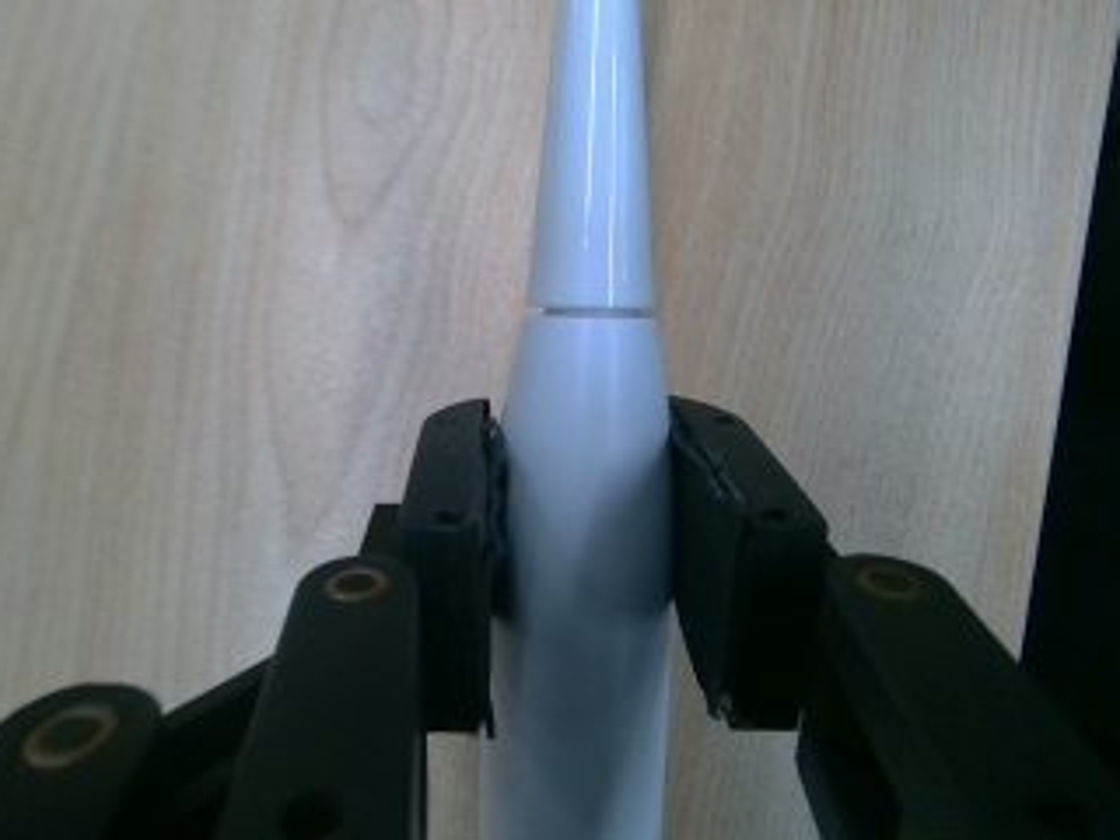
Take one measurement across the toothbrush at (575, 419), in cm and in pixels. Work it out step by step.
Actual span ≈ 2.0 cm
Endpoints: (505, 416), (666, 425)
Span in the image = √((666 - 505)² + (425 - 416)²) = 161 px
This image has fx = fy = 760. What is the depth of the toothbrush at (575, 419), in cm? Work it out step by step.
Depth = focal length · actual span / span in the image = 760 · 2.0 / 161 = 9.4 cm
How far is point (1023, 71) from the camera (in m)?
0.138
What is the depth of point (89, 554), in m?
0.135
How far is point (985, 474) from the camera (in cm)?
13.5
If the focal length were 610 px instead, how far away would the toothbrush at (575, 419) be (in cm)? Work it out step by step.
Depth = focal length · actual span / span in the image = 610 · 2.0 / 161 = 7.6 cm
